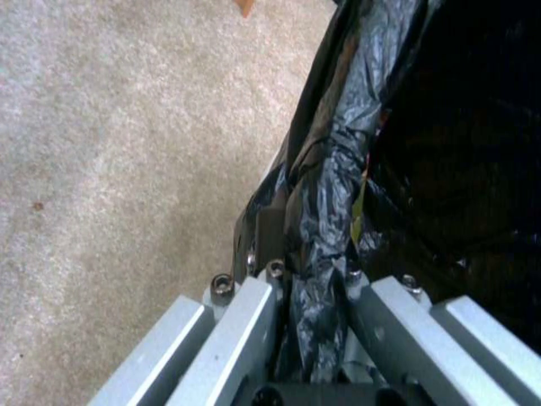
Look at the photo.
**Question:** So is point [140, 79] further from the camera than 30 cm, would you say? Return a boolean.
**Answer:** True

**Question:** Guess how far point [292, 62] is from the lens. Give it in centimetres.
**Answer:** Approximately 62.7 cm.

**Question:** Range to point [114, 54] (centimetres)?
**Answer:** Approximately 38.9 cm.

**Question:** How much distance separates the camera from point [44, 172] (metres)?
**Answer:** Approximately 0.303 m.

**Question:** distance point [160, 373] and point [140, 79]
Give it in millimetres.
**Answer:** Approximately 409 mm.

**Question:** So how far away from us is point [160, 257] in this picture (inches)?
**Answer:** Approximately 13.6 in.

